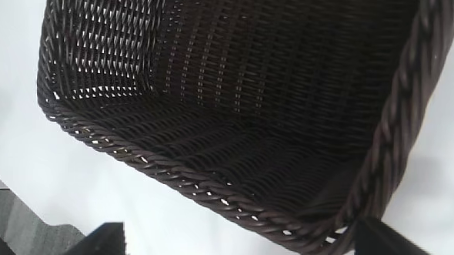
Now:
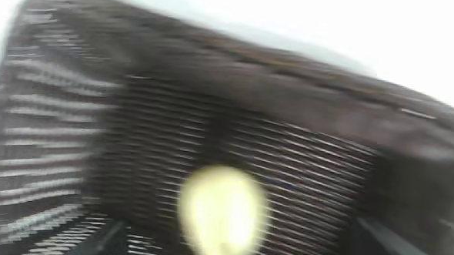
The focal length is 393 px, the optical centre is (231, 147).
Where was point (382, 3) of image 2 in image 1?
out of view
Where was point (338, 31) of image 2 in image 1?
out of view
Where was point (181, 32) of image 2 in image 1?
out of view
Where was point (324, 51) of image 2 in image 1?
out of view
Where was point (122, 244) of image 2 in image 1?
on the gripper
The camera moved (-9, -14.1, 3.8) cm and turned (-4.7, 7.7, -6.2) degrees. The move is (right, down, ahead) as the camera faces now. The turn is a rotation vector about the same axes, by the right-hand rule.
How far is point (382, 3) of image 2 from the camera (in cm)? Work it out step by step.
Match in image 1: out of view, so can't triangulate
Depth by eye ≈ 27.9 cm
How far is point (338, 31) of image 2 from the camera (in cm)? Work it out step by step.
Match in image 1: out of view, so can't triangulate
Depth by eye ≈ 28.8 cm
